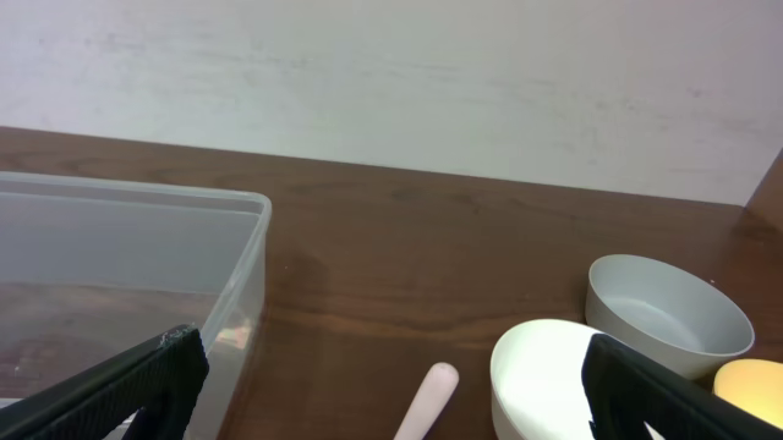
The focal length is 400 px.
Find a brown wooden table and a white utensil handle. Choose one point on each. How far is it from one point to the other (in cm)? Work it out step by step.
Brown wooden table: at (427, 245), depth ≈ 44.6 cm
White utensil handle: at (427, 394), depth ≈ 27.3 cm
Offset in the image plane ≈ 9.3 cm
Depth offset = 44.6 − 27.3 = 17.3 cm
Distance = √(offset in the image plane² + depth offset²) = √(9.3² + 17.3²) = 19.6 cm
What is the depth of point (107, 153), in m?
0.561
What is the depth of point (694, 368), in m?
0.289
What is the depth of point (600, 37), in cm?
50.9
